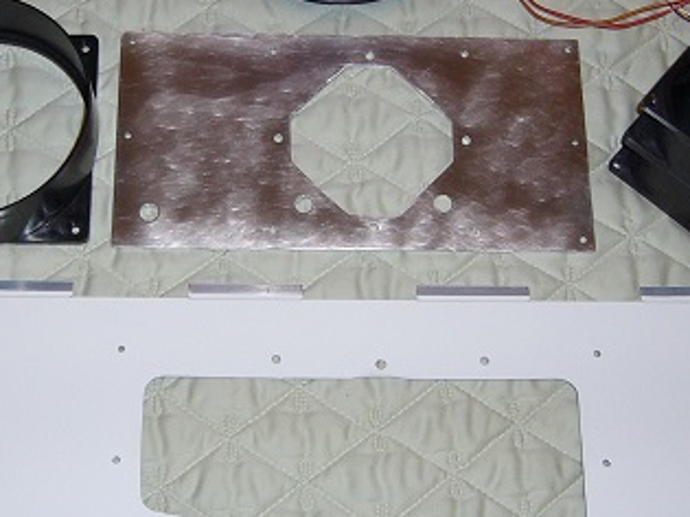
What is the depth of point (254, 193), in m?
0.769
